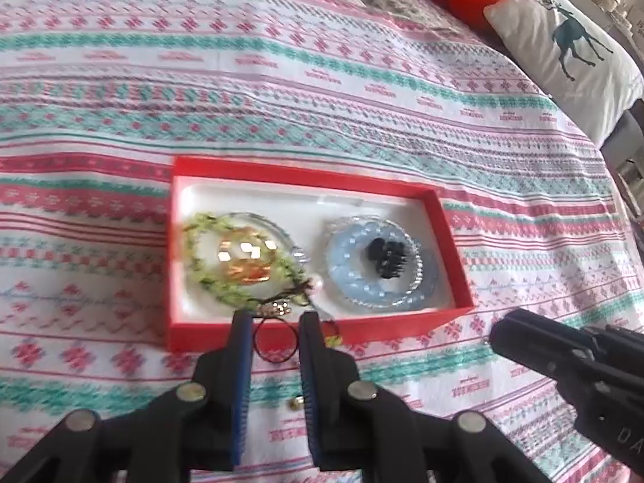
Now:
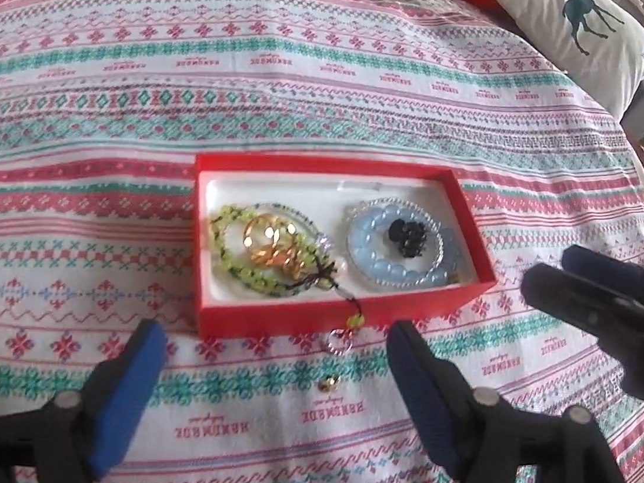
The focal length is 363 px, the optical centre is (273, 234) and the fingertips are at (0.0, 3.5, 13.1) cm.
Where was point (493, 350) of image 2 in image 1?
[463, 372]
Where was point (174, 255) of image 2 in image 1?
[144, 261]
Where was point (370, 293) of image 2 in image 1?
[346, 313]
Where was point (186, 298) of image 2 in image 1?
[154, 307]
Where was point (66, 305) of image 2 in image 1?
[30, 309]
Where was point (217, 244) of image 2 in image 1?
[189, 253]
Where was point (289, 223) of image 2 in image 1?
[266, 235]
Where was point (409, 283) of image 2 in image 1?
[386, 305]
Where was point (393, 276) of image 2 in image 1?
[370, 297]
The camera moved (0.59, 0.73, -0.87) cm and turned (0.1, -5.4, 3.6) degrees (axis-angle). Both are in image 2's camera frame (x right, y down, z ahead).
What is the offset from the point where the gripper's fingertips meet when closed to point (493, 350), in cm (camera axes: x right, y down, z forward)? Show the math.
In image 1: (463, 372)
Lens distortion: too large to triangulate
Estimated depth ≈ 22.8 cm
Right of the camera ≈ 16.6 cm
Down from the camera ≈ 8.8 cm
From the fingertips = (right, down, depth) - fingertips = (16.6, 8.8, 22.8) - (0.0, 3.5, 13.1) = (16.6, 5.3, 9.7) cm
Between the fingers? no
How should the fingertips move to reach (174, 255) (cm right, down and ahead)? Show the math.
In image 1: (144, 261)
Lens distortion: small
Corrected for the turn = (144, 261) rotated by (-0.1, 5.4, -3.6) degrees = (183, 268)
Parallax in y = 268 - 255 = 13 px
Pixels from centre = 268 - 234 = 34 px
Depth = (focal length · move down - pixels from centre · move ahead) / parallax = (363 · 0.73 - 34 · (-0.87)) / 13 = (264.99 - (-29.58)) / 13 = 294.57 / 13 = 22.7 cm
Right of the camera ≈ -6.4 cm
Down from the camera ≈ 1.4 cm
From the fingertips = (right, down, depth) - fingertips = (-6.4, 1.4, 22.7) - (0.0, 3.5, 13.1) = (-6.4, -2.1, 9.6) cm
Between the fingers? no
